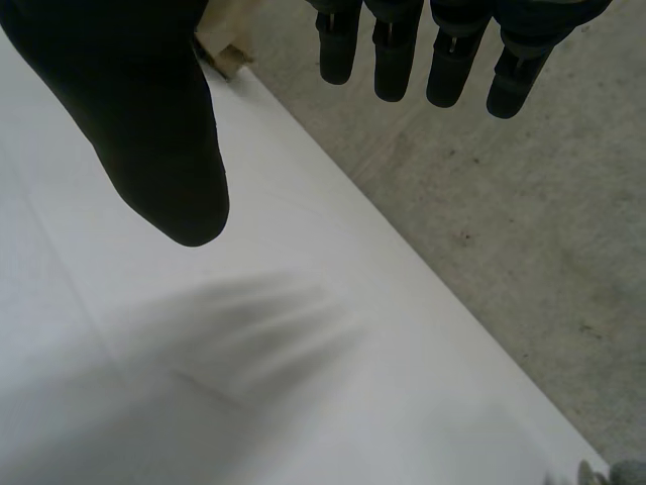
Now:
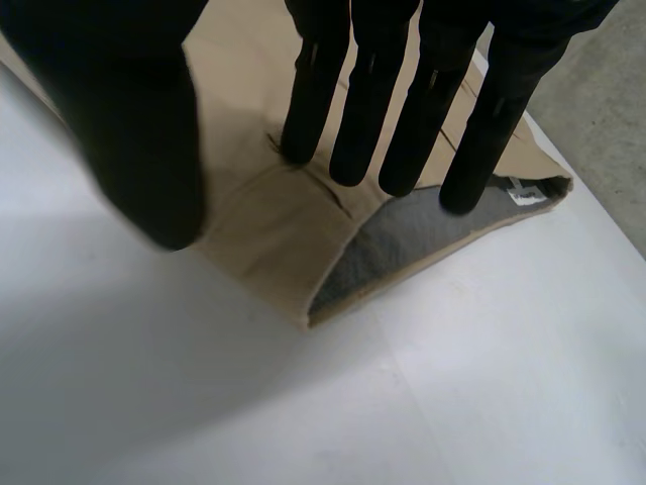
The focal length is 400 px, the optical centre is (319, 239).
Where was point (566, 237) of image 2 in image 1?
[401, 321]
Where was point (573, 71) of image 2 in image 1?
[392, 157]
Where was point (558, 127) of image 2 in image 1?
[388, 205]
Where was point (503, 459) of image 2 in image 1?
out of view
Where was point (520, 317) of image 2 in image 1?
[358, 438]
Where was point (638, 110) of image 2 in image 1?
[443, 190]
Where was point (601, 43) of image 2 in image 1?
[407, 136]
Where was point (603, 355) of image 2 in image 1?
[438, 441]
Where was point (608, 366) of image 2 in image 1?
[443, 452]
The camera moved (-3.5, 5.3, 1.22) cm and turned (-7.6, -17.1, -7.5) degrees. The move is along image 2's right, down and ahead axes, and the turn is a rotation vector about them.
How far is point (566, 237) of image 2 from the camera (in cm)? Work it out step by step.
Same point in image 1: (401, 321)
Lens distortion: small
With the camera's turn undone = (401, 321) rotated by (7.6, 17.1, 7.5) degrees = (525, 292)
Parallax in y = 292 − 237 = 55 px
Pixels from centre = 292 − 239 = 53 px
Depth = (focal length × move down − pixels from centre × move ahead) / parallax = (400 × 5.3 − 53 × 1.22) / 55 = (2120 − 64.66) / 55 = 2055.34 / 55 = 37.4 cm
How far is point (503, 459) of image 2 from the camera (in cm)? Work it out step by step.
Same point in image 1: out of view, so can't triangulate
Estimated depth ≈ 16.5 cm
